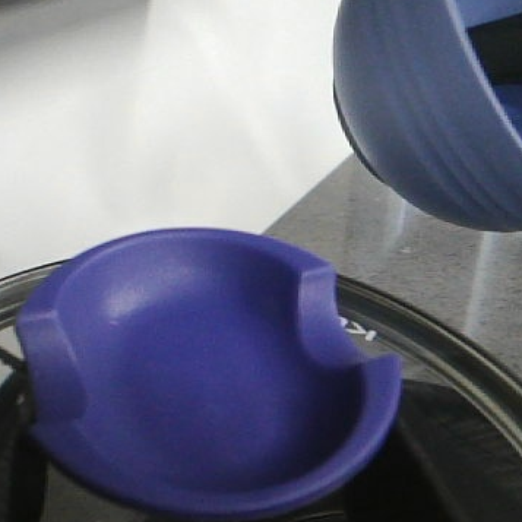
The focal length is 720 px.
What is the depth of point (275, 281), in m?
0.120
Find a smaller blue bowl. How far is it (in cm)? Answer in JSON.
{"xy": [208, 392], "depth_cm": 10.9}
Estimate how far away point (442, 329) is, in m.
0.185
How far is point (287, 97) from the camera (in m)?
0.687
